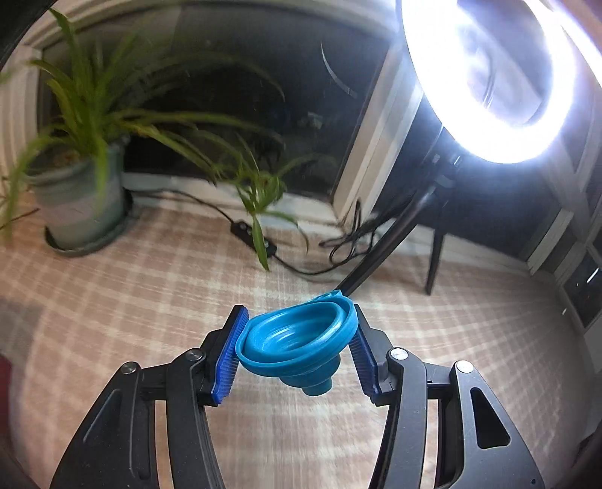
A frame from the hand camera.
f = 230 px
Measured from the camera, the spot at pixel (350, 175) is 12.5 inches away.
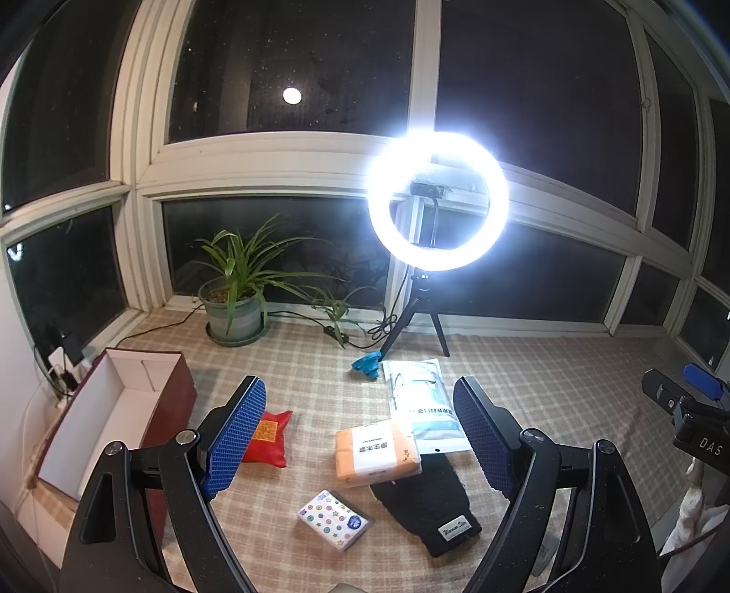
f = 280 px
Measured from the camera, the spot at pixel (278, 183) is 21.2 inches away.
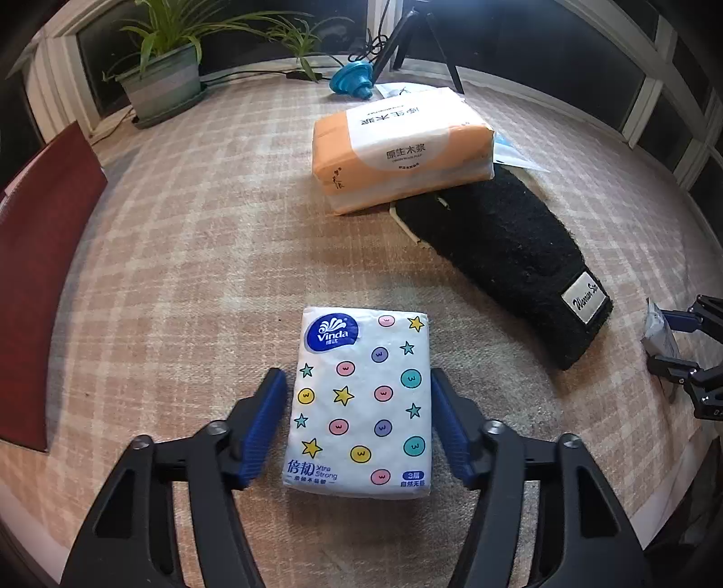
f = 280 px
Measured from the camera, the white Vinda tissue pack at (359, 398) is 3.8 inches away.
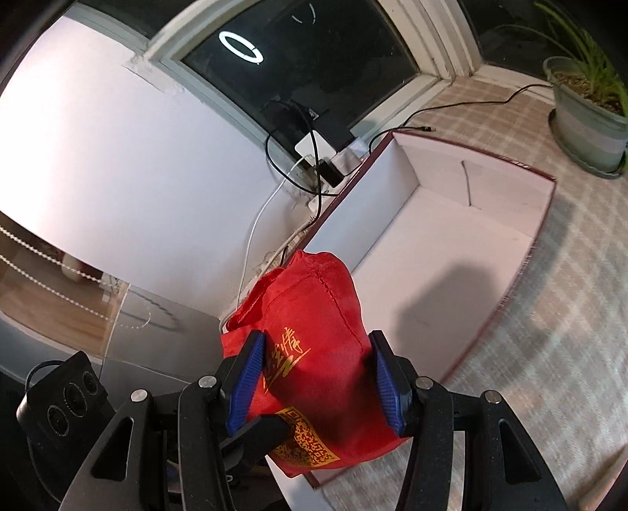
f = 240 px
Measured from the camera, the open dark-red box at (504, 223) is 7.9 inches away.
